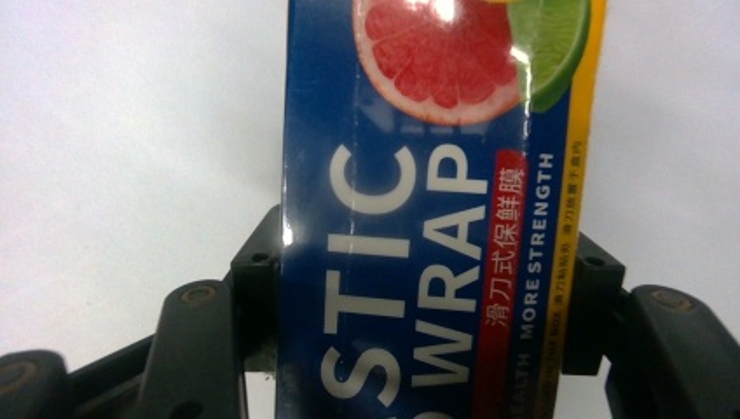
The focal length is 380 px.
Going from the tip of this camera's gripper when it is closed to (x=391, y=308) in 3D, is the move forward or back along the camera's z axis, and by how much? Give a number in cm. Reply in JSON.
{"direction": "back", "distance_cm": 5.4}

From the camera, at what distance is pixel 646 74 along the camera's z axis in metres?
0.129

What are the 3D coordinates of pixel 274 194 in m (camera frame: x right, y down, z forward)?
(-0.033, -0.005, 0.134)

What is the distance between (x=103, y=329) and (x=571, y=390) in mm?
172

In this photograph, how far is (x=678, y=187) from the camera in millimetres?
133

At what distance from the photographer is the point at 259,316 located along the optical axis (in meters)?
0.069

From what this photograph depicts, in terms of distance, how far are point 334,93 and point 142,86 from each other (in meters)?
0.107

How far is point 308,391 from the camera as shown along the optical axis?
0.201 ft

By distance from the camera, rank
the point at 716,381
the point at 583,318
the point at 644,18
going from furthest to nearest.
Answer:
the point at 644,18
the point at 583,318
the point at 716,381

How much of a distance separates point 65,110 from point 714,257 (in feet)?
0.770

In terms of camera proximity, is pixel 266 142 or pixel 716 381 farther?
pixel 266 142

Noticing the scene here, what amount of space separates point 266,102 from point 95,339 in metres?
0.108

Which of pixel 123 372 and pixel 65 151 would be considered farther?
pixel 65 151

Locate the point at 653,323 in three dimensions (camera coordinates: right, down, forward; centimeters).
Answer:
(4.3, 1.8, 5.7)

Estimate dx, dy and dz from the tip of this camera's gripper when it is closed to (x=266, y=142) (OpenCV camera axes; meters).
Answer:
(-0.045, -0.030, 0.019)

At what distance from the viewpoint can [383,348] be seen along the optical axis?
59 millimetres

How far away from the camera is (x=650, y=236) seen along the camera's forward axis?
134 millimetres

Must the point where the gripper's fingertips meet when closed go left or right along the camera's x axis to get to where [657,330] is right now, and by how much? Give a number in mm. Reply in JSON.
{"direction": "right", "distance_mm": 34}

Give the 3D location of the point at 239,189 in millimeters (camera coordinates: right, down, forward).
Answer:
(-45, -7, 133)

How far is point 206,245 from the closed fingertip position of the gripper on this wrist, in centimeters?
7.1

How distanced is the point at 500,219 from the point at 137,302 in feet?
0.447

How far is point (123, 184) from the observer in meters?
0.133

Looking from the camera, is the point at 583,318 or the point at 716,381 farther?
the point at 583,318

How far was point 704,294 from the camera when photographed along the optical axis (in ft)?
0.447

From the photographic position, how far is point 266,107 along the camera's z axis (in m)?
0.130

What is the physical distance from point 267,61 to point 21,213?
10.3 cm

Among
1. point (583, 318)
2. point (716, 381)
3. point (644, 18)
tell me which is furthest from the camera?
point (644, 18)
